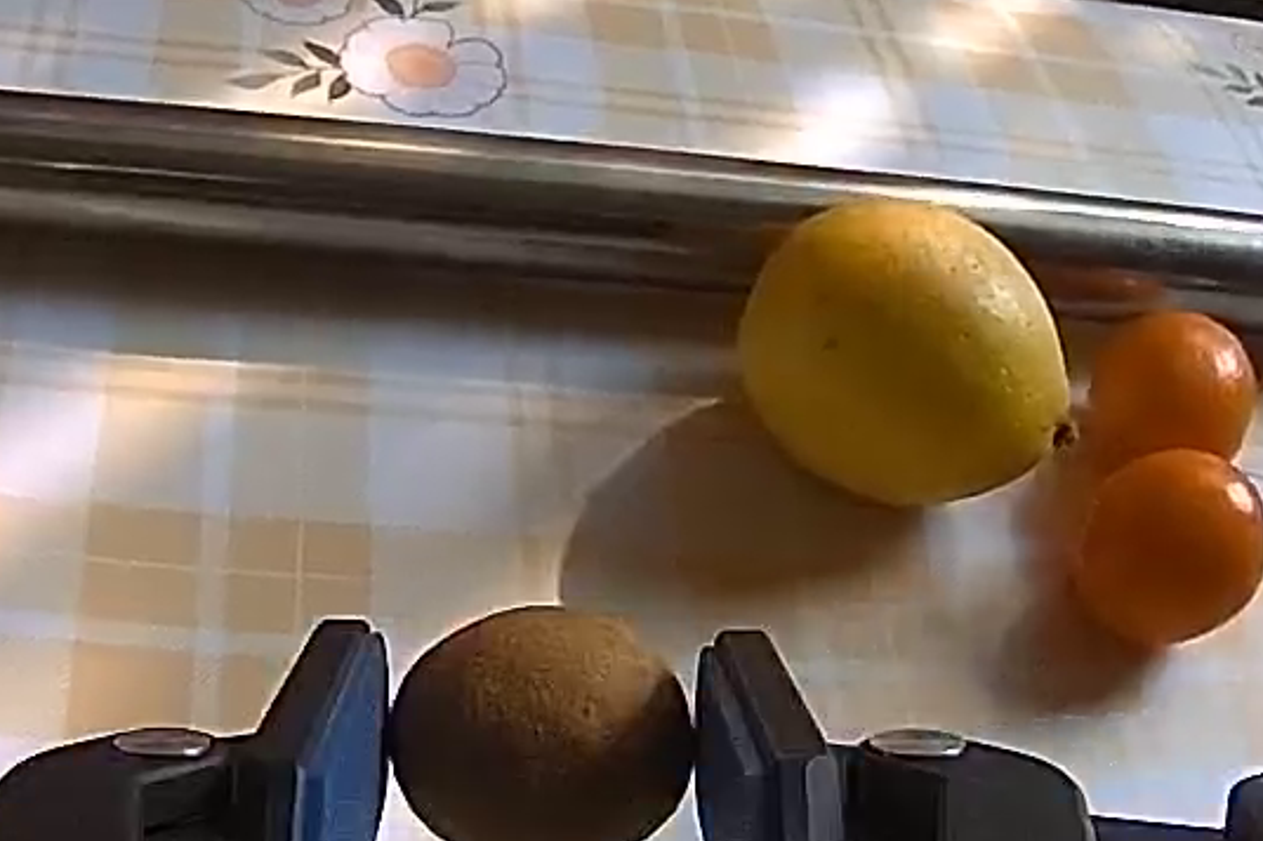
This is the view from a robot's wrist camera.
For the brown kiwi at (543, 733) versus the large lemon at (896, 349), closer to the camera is the brown kiwi.
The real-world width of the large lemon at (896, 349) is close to 5.7 centimeters.
